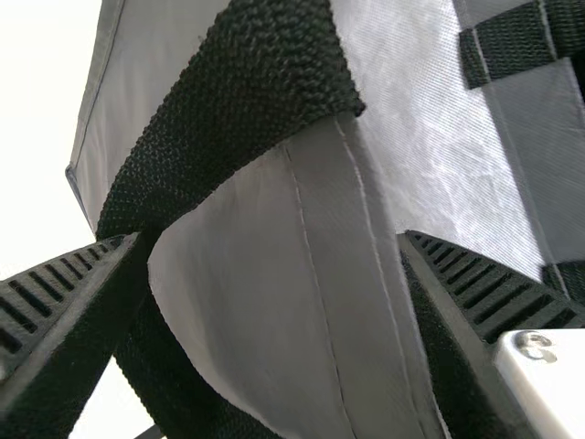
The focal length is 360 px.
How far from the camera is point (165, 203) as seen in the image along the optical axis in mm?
105

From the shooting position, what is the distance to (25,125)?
0.37 metres

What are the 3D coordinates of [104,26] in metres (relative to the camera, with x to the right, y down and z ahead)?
(-0.092, -0.094, 0.174)

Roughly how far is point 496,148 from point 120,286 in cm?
19.2

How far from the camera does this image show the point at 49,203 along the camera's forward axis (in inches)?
14.71

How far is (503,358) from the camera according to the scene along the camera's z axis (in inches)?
2.46

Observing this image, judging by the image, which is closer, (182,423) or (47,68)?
(182,423)

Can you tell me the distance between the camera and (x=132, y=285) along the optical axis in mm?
105

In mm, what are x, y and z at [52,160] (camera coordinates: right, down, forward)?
(-258, -63, 382)

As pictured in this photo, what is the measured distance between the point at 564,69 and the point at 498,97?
0.095 ft

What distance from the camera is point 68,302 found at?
8.0 cm

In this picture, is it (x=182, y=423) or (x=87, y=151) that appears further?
(x=87, y=151)

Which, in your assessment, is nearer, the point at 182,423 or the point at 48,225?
the point at 182,423

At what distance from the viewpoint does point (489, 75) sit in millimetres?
181

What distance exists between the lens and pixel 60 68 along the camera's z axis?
403 mm

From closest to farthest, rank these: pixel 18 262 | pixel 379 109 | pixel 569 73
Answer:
pixel 569 73, pixel 379 109, pixel 18 262

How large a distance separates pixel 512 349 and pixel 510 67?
162mm

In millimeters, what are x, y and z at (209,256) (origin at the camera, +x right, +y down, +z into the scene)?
(-30, 14, 129)

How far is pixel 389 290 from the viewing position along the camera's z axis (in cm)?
7.8

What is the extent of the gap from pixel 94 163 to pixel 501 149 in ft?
0.91

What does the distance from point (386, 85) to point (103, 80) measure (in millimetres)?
170

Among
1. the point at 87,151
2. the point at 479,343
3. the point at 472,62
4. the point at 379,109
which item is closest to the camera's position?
the point at 479,343
